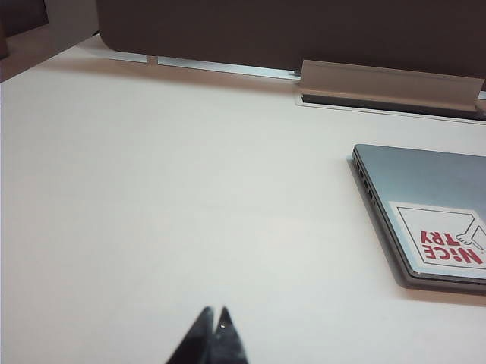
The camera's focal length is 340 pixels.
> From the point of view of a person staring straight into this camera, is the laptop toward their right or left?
left
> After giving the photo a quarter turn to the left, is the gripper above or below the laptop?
below
